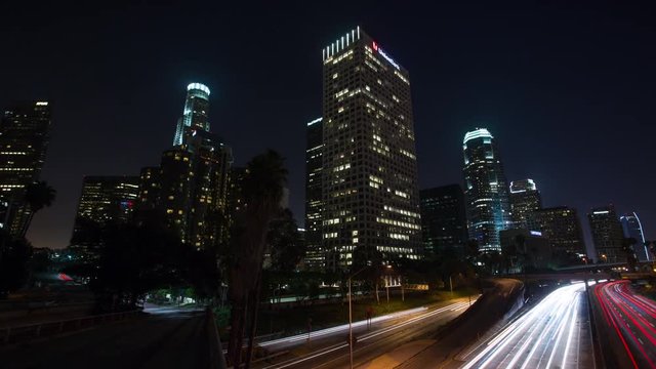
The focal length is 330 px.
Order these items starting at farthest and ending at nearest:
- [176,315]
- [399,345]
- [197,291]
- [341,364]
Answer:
[197,291] > [176,315] > [399,345] > [341,364]

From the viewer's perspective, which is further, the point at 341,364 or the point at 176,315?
the point at 176,315

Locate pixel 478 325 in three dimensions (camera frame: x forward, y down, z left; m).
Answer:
(57.22, 24.54, -26.15)

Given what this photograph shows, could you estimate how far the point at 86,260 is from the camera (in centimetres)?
6762

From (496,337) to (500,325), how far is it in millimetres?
14838

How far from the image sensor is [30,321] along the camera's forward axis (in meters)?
36.5

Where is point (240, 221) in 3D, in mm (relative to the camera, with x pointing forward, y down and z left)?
(20031, 2280, 5342)

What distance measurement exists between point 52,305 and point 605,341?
79535mm

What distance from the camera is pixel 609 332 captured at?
50656 mm

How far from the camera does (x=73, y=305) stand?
5022 cm

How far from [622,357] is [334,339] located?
34.4 metres

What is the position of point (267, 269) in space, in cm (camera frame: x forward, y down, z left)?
(7031, 1809, 1305)

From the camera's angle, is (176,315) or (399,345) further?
(176,315)

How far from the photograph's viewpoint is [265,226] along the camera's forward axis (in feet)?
65.6

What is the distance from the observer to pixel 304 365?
3244cm

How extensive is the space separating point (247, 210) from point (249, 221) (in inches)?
34.3

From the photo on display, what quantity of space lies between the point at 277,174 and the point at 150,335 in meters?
20.6

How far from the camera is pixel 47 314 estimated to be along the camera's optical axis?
4297 cm

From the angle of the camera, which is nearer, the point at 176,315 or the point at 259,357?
the point at 259,357

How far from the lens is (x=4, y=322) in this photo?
35969mm

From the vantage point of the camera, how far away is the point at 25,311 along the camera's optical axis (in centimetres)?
4206

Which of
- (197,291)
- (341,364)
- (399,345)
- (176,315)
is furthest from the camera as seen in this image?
(197,291)

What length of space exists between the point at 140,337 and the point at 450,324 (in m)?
45.8
